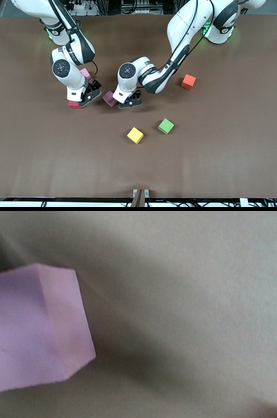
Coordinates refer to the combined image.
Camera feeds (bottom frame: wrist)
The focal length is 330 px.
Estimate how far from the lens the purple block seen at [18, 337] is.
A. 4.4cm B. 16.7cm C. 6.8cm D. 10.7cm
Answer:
B. 16.7cm
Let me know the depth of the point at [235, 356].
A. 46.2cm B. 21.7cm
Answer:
B. 21.7cm
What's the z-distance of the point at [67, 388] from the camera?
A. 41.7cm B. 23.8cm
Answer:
B. 23.8cm
